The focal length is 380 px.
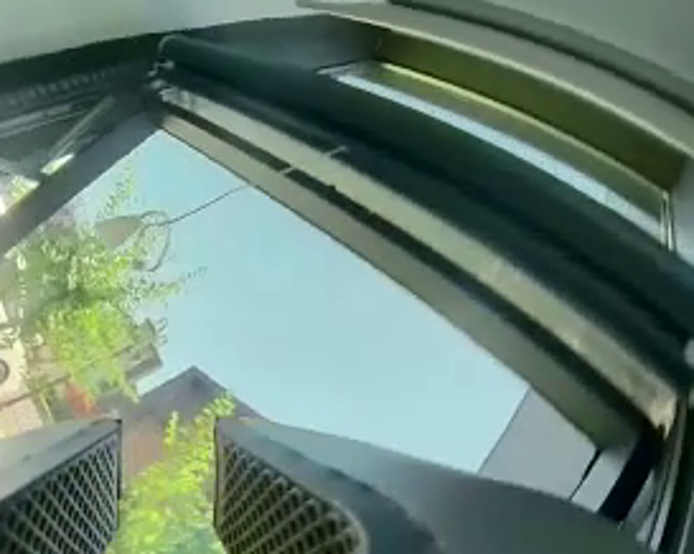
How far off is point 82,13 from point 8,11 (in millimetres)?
104

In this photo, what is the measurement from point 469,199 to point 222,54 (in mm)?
350

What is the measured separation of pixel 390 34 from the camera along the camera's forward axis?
949 millimetres

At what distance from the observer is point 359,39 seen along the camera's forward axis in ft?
2.93

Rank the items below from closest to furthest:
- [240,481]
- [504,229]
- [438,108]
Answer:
[240,481], [504,229], [438,108]

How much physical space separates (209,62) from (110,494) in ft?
1.66

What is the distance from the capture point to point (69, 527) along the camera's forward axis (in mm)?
73

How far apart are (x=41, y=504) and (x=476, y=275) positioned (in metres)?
0.33

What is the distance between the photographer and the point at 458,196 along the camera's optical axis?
1.091 ft

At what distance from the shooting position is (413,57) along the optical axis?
3.132 feet

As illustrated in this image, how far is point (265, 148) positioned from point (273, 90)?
0.07 metres

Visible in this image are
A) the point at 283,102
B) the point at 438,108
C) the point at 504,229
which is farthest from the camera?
the point at 438,108

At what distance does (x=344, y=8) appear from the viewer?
2.193ft

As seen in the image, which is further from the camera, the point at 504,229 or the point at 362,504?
the point at 504,229

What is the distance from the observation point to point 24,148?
1.206ft

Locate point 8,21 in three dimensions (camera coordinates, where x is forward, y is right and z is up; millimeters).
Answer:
(278, -377, 320)

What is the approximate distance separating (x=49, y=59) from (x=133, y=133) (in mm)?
167

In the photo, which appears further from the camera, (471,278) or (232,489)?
(471,278)

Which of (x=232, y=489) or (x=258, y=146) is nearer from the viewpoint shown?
(x=232, y=489)

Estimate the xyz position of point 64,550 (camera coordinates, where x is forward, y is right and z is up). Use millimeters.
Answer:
(71, -63, -75)

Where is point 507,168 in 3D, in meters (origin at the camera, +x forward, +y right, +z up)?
(0.324, 0.131, 0.081)

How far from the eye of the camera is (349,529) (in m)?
0.07

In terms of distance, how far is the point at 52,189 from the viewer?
0.42 metres
